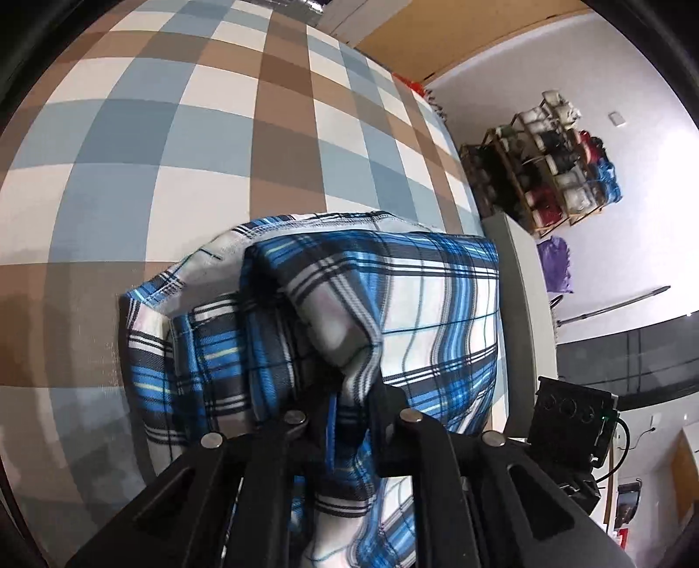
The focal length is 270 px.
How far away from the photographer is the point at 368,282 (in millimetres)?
110

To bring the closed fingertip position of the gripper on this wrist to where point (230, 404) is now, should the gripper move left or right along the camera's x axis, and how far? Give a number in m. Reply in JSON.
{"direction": "left", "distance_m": 0.048}

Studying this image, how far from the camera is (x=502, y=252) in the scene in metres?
0.42

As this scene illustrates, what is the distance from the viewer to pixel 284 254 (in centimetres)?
10.3

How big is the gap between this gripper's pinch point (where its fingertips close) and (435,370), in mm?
48

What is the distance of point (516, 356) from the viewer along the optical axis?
0.40 m

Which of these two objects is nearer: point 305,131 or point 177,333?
point 177,333

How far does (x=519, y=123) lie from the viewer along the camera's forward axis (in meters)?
1.05

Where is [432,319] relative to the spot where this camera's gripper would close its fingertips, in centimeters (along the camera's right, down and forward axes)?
(4.5, -2.3, 0.9)

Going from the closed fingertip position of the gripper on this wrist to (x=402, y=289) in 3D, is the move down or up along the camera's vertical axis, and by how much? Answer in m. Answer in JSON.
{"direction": "up", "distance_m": 0.038}

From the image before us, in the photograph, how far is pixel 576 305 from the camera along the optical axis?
1.06m

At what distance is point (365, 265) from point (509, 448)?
87 mm

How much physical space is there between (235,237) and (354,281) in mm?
73

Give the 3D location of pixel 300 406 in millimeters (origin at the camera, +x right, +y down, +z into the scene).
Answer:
(-16, 37, 86)

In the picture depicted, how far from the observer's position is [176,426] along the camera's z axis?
93 millimetres

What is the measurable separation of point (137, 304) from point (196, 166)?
0.298 ft

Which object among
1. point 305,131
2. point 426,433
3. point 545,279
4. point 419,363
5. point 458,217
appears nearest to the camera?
point 426,433

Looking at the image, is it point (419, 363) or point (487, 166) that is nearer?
point (419, 363)

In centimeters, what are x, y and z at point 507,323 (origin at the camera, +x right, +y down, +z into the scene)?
(27.9, 4.7, 41.6)

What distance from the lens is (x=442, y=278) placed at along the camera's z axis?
0.15 metres

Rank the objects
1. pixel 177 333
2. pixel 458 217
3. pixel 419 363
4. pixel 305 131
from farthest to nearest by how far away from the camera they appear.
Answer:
1. pixel 458 217
2. pixel 305 131
3. pixel 419 363
4. pixel 177 333

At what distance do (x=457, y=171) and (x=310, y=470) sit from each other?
50.9 centimetres

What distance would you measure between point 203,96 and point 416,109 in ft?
1.28

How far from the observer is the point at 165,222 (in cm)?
11.6

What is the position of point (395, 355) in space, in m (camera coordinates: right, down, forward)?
(0.022, 0.027, 0.123)

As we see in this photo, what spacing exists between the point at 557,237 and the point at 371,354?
1395 mm
